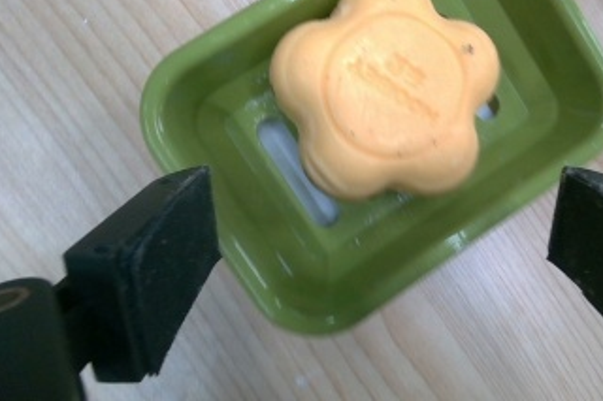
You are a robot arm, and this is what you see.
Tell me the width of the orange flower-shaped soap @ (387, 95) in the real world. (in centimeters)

Around 6.1 cm, I'd say.

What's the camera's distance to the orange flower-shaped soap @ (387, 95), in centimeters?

It's about 10.5 cm away.

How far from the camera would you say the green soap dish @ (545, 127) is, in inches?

Estimated at 5.4 in.

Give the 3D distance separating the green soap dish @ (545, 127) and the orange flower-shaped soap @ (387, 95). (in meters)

Straight line: 0.065 m.

